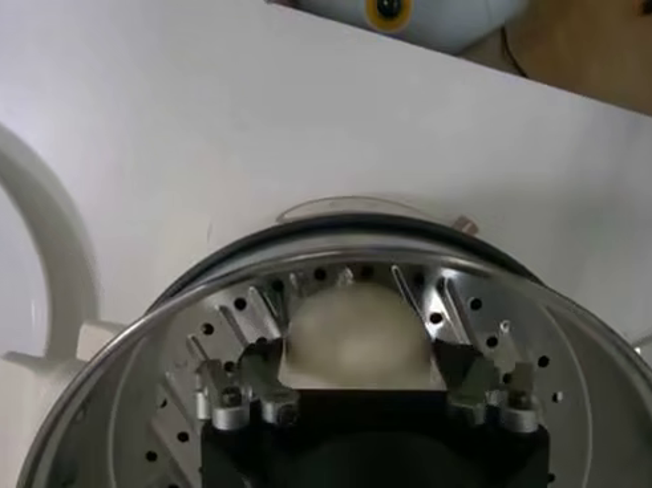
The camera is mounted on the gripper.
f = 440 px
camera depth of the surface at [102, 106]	0.35 m
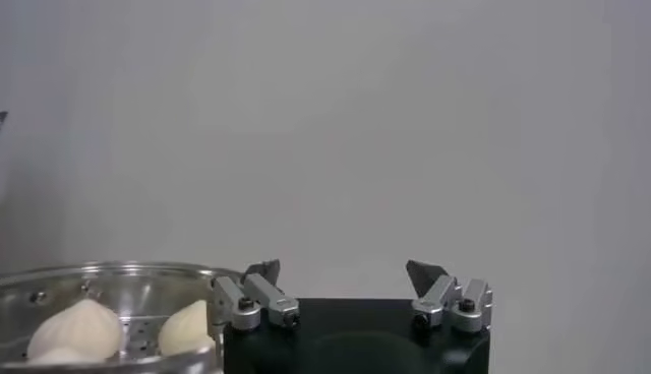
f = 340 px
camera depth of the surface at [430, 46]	0.59 m
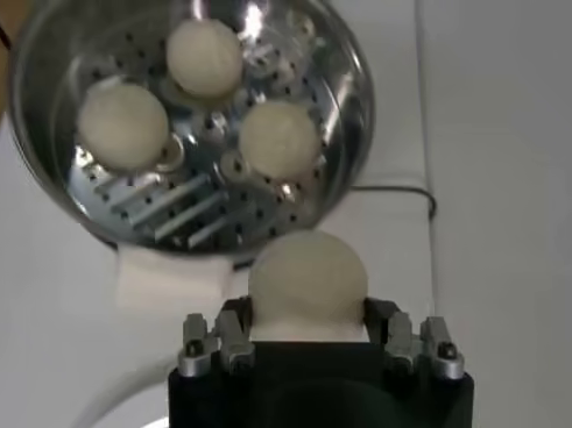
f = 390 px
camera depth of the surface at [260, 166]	0.37 m
